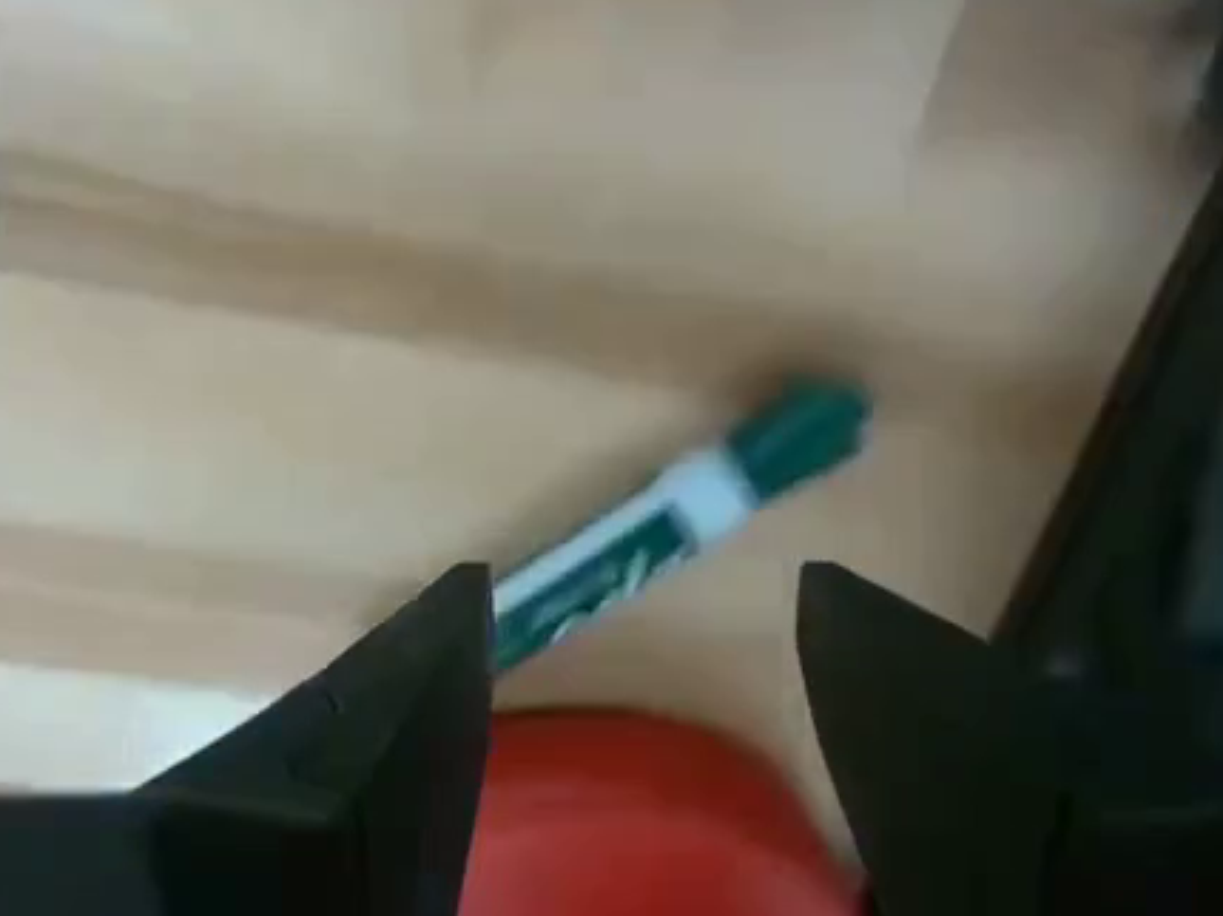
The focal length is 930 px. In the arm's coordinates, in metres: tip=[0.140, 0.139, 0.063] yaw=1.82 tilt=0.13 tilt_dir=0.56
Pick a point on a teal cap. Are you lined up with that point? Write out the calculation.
Teal cap: pixel (792, 442)
Spot straight below the gripper: (596, 335)
Error right in the picture ≈ 0.039 m
Error up in the picture ≈ -0.019 m
Picture right, in the arm's axes = (cos(yaw), sin(yaw)) = (cos(1.82), sin(1.82)) = (-0.247, 0.969)
Picture up, in the arm's axes = (-sin(yaw), cos(yaw)) = (-0.969, -0.247)
Move = error right * picture right + error up * picture up = 0.039 * (-0.247, 0.969) + (-0.019) * (-0.969, -0.247) = (0.009, 0.042) m
New position = tip + move = (0.140, 0.139) + (0.009, 0.042) = (0.149, 0.181) m
Length of the move = sqrt(0.009^2 + 0.042^2) = 0.043 m
Lined up (within 0.02 m)? 0.043 >= 0.02, so no
